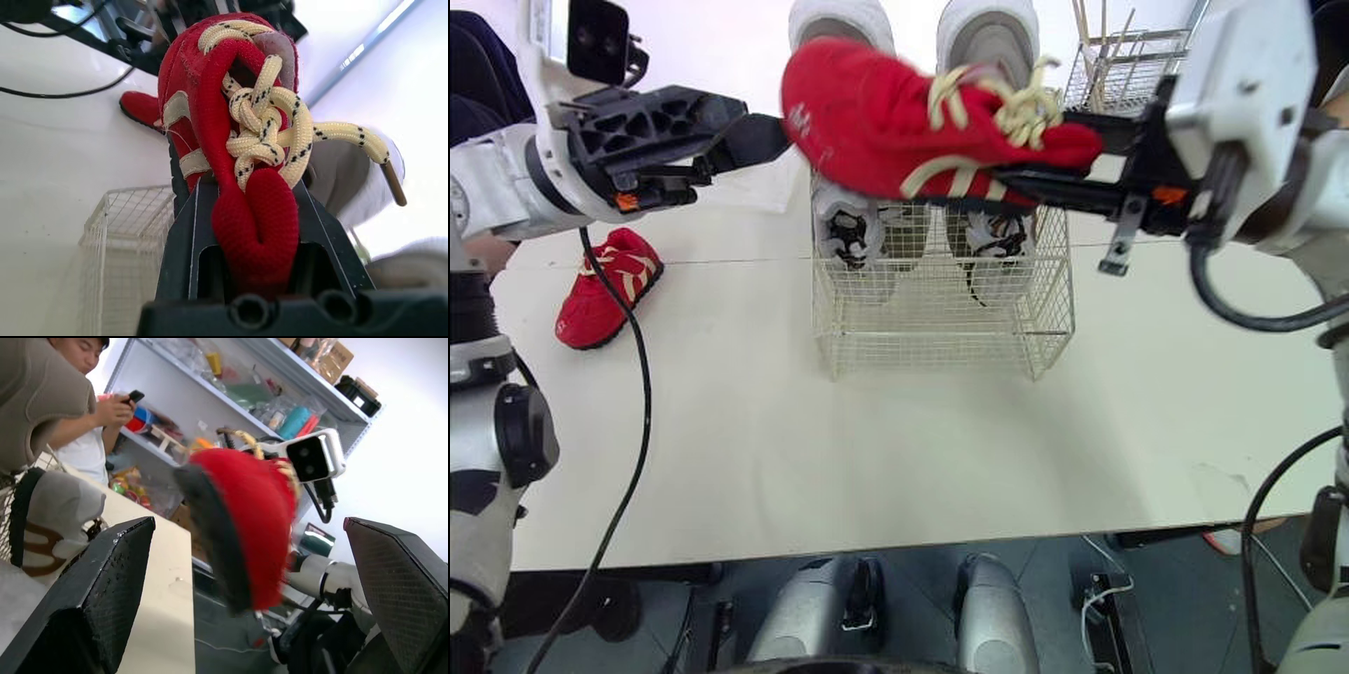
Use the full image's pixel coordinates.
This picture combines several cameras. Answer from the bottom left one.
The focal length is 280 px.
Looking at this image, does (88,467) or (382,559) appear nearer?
(382,559)

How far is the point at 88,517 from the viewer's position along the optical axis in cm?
24.6

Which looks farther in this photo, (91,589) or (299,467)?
(299,467)

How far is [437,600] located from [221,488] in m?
0.075

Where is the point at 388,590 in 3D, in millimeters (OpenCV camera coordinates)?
(47, 25, 78)

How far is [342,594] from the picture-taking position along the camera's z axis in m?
0.383

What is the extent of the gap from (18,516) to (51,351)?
0.133 meters

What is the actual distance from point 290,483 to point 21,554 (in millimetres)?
252

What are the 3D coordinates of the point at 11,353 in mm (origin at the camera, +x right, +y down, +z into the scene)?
(-134, -96, 172)

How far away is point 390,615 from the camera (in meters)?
0.077

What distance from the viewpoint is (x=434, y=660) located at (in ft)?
0.207

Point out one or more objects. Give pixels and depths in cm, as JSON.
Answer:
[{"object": "person", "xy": [84, 428], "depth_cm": 96.6}, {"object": "shoe", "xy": [245, 527], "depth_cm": 10.6}]

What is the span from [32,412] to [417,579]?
23.0cm

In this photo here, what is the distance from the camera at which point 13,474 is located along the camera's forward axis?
22.0 centimetres

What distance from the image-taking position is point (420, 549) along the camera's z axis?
0.071 meters

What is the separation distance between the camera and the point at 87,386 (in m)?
0.197

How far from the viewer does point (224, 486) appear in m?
0.110

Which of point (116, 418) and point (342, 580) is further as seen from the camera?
point (116, 418)
